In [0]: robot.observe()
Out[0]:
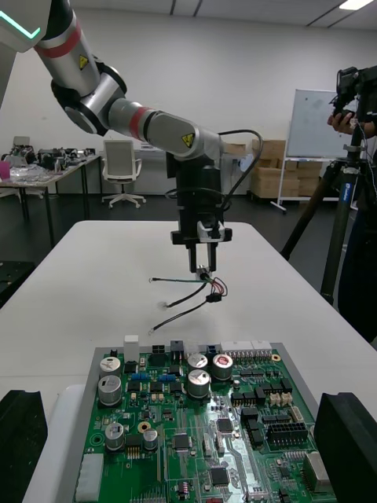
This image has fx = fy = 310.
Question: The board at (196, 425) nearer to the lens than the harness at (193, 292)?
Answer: Yes.

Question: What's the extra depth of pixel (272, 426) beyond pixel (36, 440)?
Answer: 128mm.

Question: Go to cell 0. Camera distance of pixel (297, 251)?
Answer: 3333mm.

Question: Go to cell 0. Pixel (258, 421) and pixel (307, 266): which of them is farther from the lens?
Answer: Pixel (307, 266).

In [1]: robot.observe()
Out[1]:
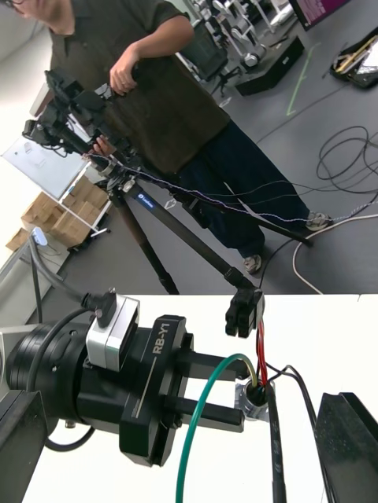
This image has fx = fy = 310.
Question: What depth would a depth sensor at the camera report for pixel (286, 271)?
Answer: 1729mm.

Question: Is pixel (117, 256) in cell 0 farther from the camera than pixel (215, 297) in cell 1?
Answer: Yes.

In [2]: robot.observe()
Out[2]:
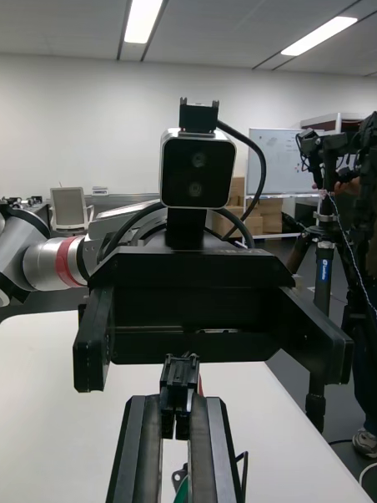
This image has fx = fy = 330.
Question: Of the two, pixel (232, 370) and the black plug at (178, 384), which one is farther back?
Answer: Pixel (232, 370).

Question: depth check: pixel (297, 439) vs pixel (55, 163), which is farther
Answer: Pixel (55, 163).

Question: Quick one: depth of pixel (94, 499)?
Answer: 474mm.

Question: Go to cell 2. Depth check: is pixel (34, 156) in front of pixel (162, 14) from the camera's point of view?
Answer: No.

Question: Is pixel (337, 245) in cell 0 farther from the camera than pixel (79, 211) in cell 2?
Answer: No.

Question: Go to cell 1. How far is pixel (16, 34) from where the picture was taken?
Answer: 5099mm.

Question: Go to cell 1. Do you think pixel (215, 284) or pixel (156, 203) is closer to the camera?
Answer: Pixel (156, 203).

